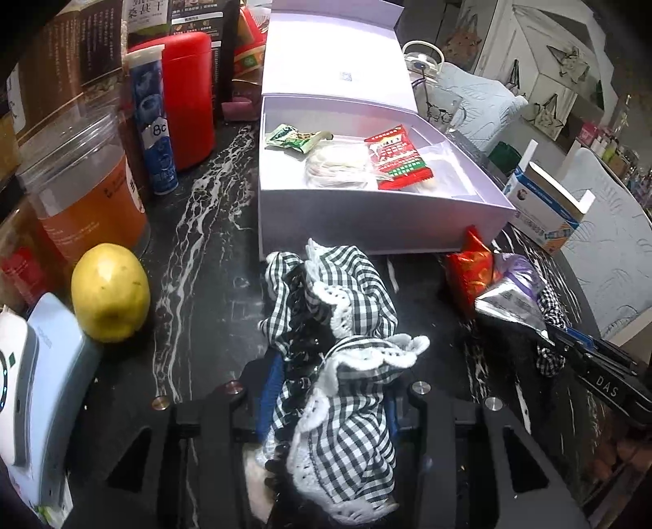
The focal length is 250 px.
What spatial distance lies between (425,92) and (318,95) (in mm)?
209

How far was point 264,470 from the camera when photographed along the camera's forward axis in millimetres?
64

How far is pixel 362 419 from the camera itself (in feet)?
0.239

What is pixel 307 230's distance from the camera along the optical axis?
156 mm

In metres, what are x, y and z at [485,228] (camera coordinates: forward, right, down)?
(0.189, 0.144, -0.042)

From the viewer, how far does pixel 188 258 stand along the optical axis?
0.162m

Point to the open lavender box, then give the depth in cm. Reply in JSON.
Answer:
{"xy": [366, 227], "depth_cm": 16.4}

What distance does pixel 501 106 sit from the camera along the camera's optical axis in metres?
0.407

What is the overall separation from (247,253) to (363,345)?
0.401 feet

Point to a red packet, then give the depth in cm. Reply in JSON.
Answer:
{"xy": [399, 156], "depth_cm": 24.6}

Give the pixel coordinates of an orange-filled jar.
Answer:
[81, 191]

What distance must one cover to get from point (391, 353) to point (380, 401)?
1.8 centimetres

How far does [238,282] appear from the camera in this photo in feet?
0.516

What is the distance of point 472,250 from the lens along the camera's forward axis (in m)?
0.177

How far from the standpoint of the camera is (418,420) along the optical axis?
6.6 centimetres

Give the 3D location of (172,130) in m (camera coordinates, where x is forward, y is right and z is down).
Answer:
(0.178, -0.146, -0.140)

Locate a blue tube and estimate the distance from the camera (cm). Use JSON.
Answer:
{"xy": [152, 122], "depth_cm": 13.9}

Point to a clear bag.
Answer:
(338, 165)

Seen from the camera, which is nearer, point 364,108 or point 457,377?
point 457,377

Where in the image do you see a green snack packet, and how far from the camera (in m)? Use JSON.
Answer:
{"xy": [293, 136], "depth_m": 0.262}

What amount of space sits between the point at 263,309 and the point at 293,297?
5.6 centimetres

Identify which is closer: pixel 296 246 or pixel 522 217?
pixel 296 246

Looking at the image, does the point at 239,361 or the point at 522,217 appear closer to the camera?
the point at 239,361
